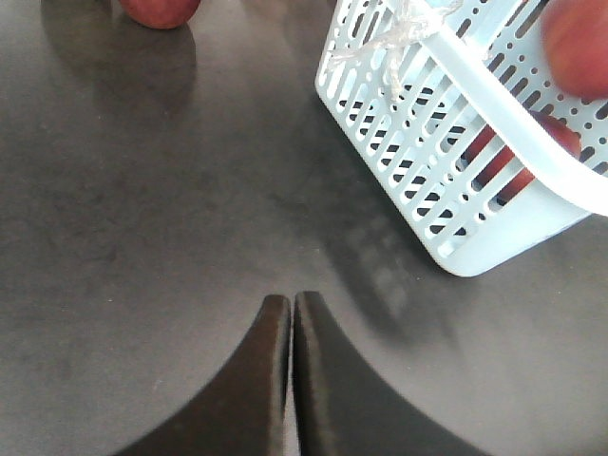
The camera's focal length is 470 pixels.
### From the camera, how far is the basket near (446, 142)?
32 centimetres

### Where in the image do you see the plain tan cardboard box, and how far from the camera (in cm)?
no plain tan cardboard box in this image

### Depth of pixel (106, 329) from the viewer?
28 centimetres

